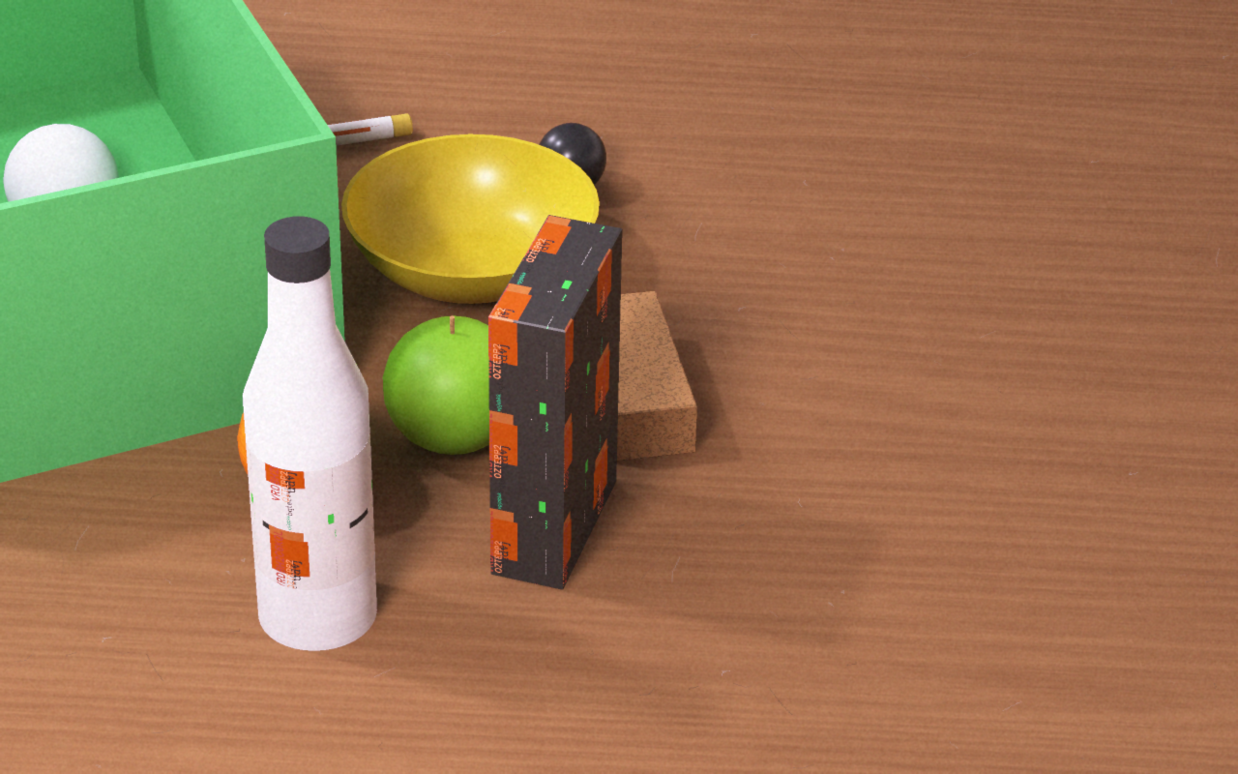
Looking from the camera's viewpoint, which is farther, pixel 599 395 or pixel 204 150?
pixel 204 150

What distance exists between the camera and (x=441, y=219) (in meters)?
1.800

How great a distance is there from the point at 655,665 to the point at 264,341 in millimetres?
257

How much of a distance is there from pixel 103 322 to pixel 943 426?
0.459 m

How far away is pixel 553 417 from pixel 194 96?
446mm

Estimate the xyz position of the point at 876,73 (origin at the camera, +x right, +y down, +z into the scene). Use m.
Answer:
(0.167, -0.204, 1.956)

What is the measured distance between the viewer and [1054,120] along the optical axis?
191.4cm

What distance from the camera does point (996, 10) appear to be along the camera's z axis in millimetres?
2023

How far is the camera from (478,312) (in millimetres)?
1737

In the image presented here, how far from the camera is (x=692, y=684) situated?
58.70 inches

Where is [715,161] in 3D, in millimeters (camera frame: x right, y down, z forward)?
(60, -140, 1869)

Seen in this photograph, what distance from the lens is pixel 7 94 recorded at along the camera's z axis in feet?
6.263

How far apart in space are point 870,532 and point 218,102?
475 millimetres

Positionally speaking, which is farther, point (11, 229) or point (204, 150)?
point (204, 150)

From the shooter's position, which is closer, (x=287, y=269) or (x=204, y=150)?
(x=287, y=269)

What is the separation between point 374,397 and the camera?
1.672m

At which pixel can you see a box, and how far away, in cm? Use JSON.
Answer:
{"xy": [554, 400], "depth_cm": 147.2}

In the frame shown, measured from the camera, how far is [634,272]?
5.814 ft
